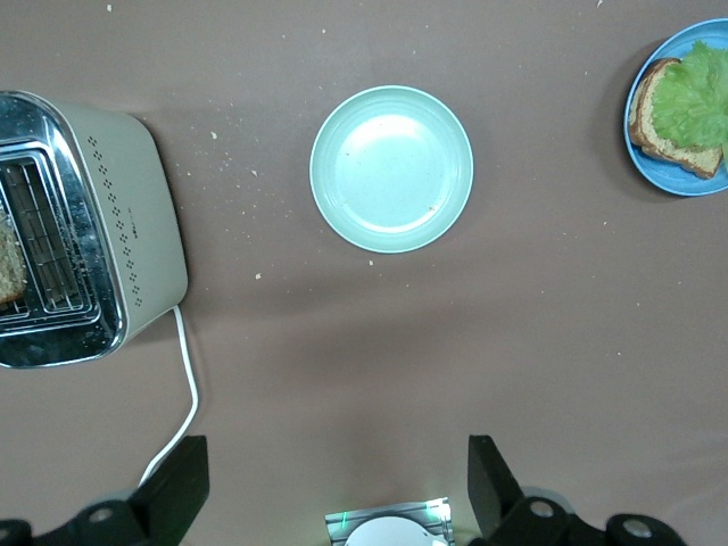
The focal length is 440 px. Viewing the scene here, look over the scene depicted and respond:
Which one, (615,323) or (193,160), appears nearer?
(193,160)

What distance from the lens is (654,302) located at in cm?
60.3

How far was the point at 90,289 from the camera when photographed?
1.316ft

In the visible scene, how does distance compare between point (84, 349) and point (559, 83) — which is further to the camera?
point (559, 83)

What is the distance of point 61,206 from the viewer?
38.1 cm

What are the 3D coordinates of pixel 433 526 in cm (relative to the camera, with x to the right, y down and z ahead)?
(10.4, 39.1, 69.0)

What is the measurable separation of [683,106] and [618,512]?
59.8 cm

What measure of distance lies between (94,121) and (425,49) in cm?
36.7

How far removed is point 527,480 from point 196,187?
0.639 meters

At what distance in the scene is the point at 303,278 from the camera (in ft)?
1.928

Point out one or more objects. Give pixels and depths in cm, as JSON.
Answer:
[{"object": "blue plate", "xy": [658, 172], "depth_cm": 54.9}, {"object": "lettuce", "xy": [698, 97], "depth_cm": 50.3}]

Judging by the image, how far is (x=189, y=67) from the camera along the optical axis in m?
0.521

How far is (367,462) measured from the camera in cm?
66.0

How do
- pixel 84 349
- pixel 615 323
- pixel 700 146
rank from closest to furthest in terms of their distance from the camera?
1. pixel 84 349
2. pixel 700 146
3. pixel 615 323

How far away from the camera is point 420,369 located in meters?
0.623

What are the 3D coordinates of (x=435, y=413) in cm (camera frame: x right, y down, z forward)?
(9.8, 19.7, 64.0)

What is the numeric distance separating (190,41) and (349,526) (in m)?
0.712

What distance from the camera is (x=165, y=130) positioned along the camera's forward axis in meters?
0.538
